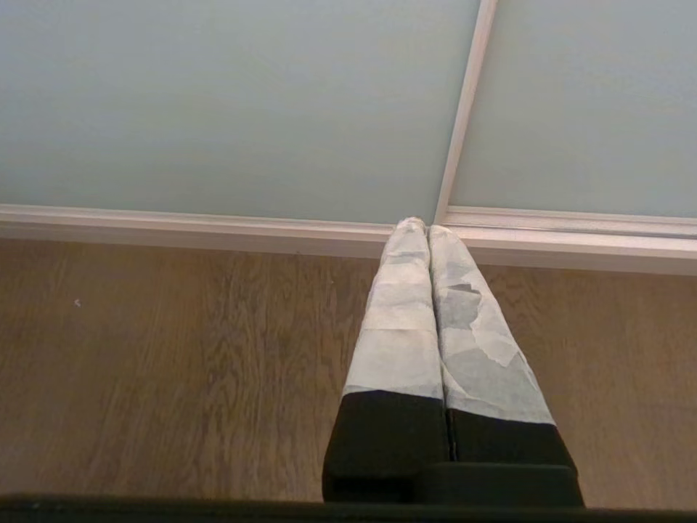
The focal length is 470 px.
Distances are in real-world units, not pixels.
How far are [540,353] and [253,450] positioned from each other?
484mm

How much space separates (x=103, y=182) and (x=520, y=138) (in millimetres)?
602

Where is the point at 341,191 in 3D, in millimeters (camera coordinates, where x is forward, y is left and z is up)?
(689, 10, 102)

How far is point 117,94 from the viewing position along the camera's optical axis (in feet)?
1.804

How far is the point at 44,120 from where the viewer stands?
0.602 meters

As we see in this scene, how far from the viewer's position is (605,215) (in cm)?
67.9

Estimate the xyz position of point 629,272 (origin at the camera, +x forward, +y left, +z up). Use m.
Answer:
(0.820, -0.519, -0.020)

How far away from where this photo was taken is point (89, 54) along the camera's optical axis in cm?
50.0

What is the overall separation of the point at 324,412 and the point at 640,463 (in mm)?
490

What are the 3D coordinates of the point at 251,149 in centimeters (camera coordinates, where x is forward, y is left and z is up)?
(62.0, 12.7, 14.7)

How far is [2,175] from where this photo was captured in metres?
0.723

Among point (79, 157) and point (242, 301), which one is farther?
point (242, 301)

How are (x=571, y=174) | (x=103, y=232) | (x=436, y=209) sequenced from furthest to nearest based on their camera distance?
(x=103, y=232), (x=436, y=209), (x=571, y=174)

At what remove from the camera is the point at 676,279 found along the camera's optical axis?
2.681ft

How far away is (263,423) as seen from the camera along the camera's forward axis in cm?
69.7

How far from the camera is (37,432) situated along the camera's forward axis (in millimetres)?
702

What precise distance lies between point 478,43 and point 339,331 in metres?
0.479

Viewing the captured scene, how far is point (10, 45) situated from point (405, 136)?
0.429 m

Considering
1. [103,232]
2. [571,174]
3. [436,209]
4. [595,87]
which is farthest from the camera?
[103,232]

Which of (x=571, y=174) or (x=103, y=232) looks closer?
(x=571, y=174)

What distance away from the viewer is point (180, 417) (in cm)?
70.6

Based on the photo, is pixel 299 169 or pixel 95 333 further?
pixel 95 333

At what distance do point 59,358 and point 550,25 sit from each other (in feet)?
2.676
